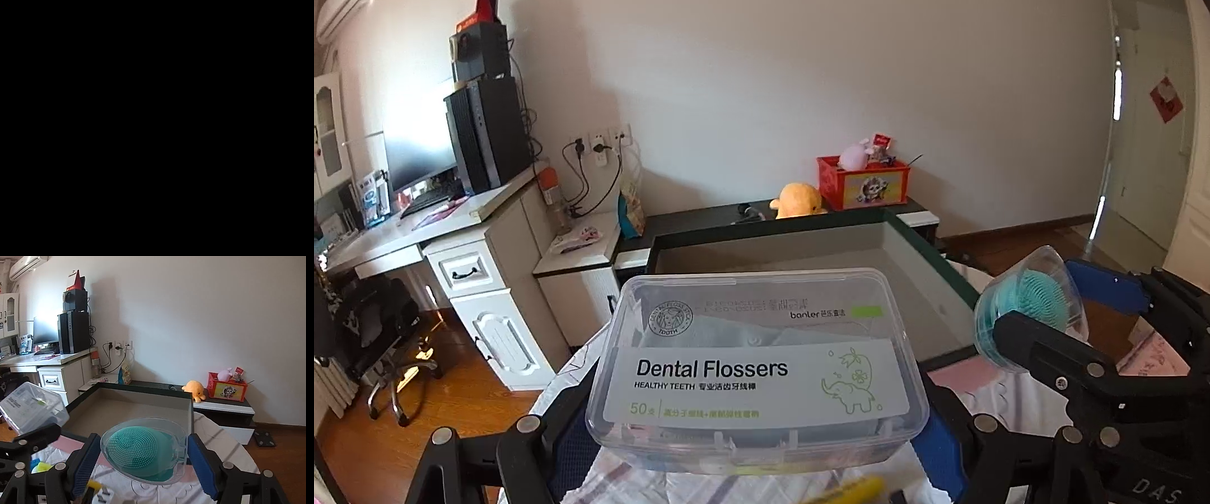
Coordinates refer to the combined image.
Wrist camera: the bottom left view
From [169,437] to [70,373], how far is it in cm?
119.9

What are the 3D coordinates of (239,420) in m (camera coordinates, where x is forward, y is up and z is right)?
(1.088, -0.319, 0.725)

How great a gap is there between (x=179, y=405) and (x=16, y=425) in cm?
38.3

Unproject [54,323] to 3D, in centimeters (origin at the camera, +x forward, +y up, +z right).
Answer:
(128.9, 63.5, -101.4)

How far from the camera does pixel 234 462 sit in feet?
0.776

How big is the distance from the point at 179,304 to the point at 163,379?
724mm

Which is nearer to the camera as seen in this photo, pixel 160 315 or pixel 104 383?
pixel 104 383

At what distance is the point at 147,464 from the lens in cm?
9.2

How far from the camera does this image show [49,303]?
1.389 metres

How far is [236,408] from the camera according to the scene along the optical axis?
1067mm

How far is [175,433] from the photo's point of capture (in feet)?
0.394

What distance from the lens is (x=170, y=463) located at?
3.80 inches

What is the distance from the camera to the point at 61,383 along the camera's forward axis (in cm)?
102.8

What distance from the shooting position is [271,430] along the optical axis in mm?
1345

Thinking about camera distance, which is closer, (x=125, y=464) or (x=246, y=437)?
(x=125, y=464)

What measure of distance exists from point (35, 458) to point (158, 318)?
1.330m

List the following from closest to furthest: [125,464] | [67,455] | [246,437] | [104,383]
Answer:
[125,464], [67,455], [104,383], [246,437]
